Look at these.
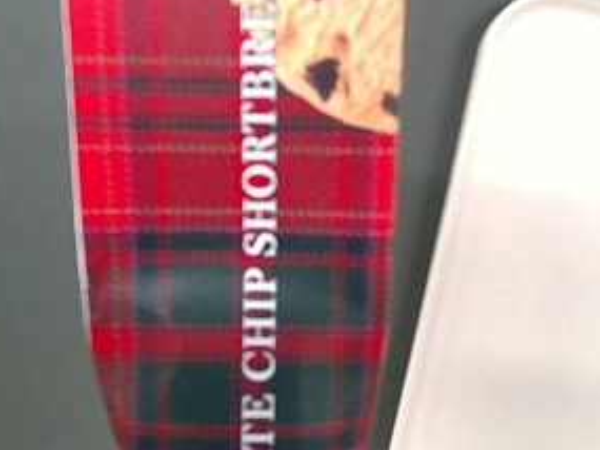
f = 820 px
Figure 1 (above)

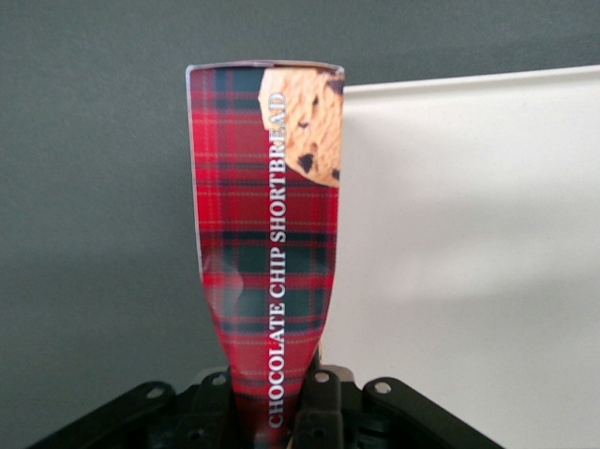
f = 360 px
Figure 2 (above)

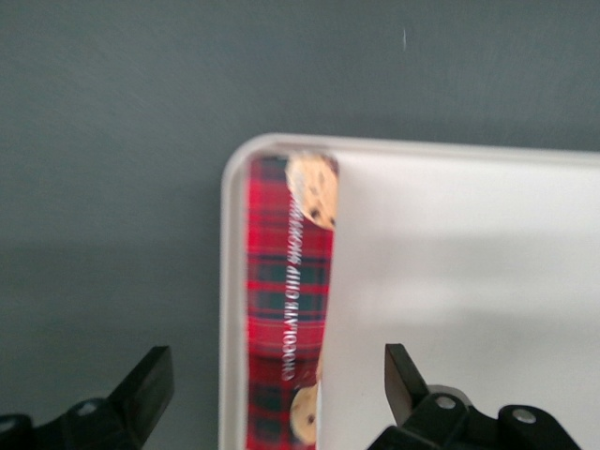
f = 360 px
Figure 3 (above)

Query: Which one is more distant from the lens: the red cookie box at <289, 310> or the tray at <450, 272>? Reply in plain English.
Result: That would be the tray.
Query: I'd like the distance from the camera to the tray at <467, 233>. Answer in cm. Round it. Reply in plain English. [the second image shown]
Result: Approximately 22 centimeters.
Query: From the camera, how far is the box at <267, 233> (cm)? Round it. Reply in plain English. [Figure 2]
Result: Depth: 10 centimeters.
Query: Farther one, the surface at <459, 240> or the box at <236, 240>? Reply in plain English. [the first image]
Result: The surface at <459, 240> sits farther back.
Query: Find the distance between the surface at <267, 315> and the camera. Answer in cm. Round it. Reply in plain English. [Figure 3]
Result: 19 centimeters, roughly.
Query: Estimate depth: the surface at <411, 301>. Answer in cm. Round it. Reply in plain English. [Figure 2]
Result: That's 23 centimeters.
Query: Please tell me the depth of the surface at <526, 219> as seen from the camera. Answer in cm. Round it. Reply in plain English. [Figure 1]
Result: Roughly 38 centimeters.
